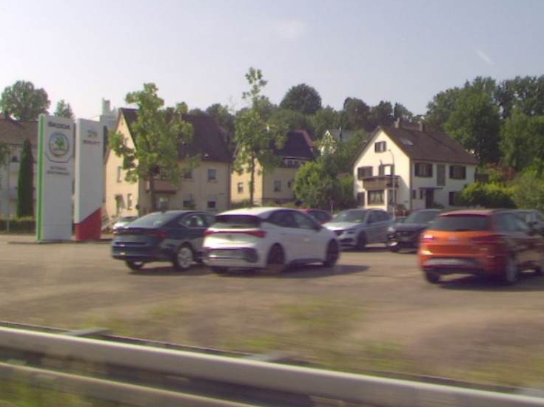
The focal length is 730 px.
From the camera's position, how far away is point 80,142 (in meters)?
37.8

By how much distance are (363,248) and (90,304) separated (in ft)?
48.3

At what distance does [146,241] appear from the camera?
58.1 ft

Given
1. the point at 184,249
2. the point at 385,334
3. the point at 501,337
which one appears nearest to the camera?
the point at 501,337

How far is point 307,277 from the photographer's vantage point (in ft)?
53.5

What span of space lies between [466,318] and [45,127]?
97.1 ft

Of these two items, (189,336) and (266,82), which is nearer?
(189,336)

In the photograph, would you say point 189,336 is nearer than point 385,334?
No

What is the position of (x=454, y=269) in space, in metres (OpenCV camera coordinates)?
(3.40, 1.19, 13.37)

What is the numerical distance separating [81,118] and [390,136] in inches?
1813

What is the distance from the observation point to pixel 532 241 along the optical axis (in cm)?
1487

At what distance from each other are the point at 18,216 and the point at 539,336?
6475 cm

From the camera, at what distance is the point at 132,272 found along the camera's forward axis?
18.5 meters

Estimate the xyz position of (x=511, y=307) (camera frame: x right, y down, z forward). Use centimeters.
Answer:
(373, 155, 1108)

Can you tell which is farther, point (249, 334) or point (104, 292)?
point (104, 292)

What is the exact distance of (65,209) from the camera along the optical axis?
121 feet

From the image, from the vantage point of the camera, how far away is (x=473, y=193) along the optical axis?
72872 millimetres

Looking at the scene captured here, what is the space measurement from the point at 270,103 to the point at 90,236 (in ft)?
76.3

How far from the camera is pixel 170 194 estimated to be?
71.5 metres

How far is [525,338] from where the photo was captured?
28.5 feet

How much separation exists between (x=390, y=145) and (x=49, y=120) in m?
47.8

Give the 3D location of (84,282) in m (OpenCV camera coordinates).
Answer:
(-4.19, 1.70, 16.58)

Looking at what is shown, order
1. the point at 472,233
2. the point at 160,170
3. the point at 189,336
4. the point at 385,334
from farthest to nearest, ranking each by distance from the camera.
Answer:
the point at 160,170 → the point at 472,233 → the point at 189,336 → the point at 385,334
